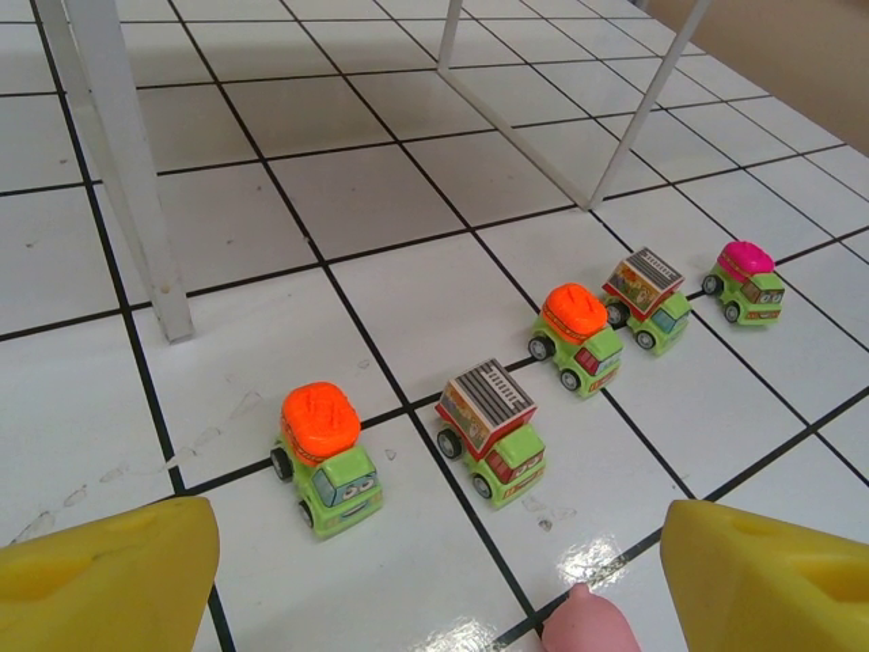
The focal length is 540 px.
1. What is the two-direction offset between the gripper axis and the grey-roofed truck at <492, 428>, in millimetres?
Right by 21 millimetres, down by 54 millimetres
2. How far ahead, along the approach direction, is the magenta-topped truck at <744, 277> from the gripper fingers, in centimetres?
About 23.8 centimetres
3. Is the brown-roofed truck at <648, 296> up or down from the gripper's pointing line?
Down
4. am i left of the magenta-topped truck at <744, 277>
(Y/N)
Y
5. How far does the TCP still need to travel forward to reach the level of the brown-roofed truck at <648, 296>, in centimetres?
About 19.8 centimetres
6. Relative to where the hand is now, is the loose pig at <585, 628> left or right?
Right
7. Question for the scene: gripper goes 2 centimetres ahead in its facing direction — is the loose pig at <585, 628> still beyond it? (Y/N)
Y
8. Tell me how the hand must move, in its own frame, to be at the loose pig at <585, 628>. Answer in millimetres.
Right by 50 millimetres, down by 97 millimetres, forward by 47 millimetres
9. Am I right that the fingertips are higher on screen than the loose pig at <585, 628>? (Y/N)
Y
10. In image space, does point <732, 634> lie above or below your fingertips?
Below
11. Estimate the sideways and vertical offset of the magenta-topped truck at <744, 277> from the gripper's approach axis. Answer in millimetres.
Right by 189 millimetres, down by 45 millimetres
